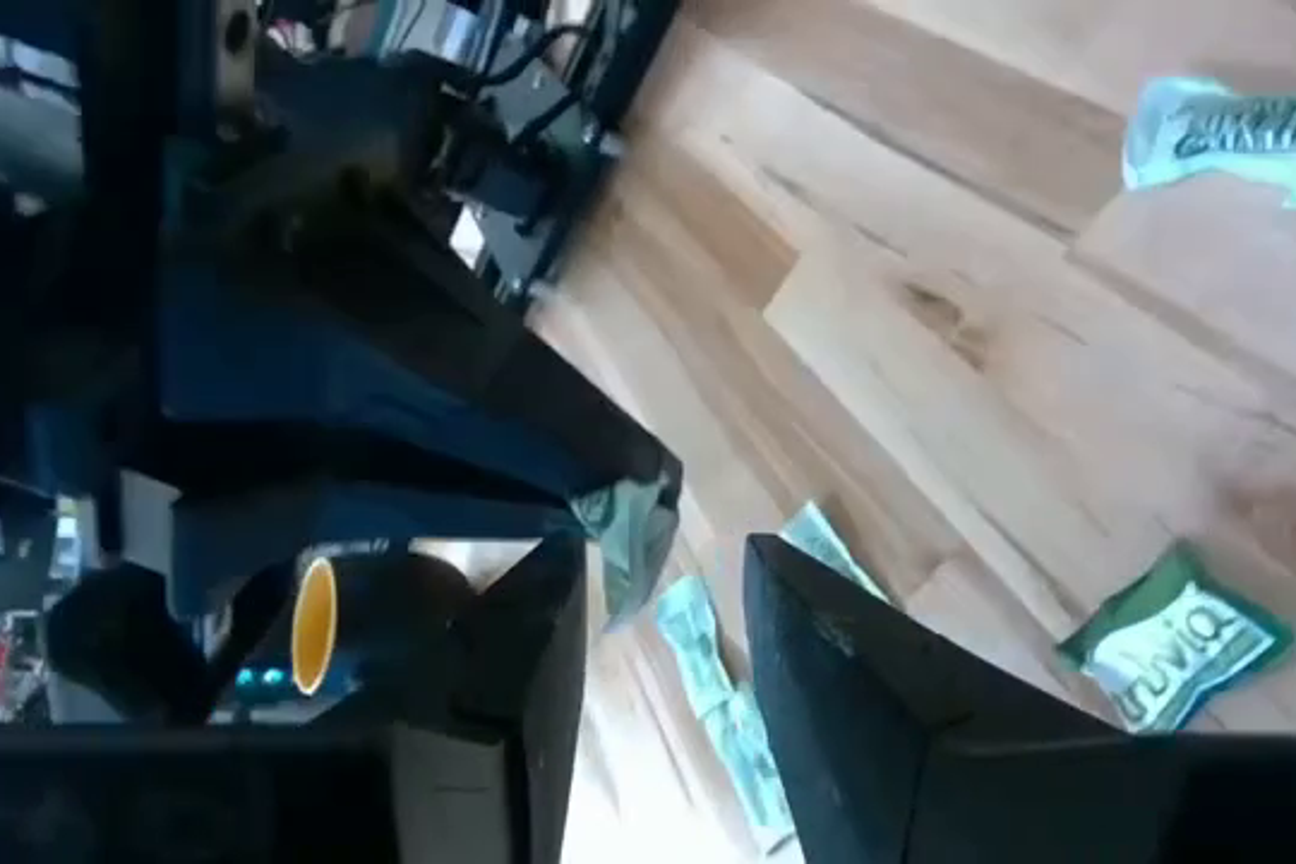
[request] How far is the green-and-white packet at column 1285, row 140 from me, looking through this camera (centimeters)?
[reply] 19.9 cm
[request] Does the green packet at column 1179, row 637 fit in 6 cm of space side to side? Answer yes or no.
[reply] yes
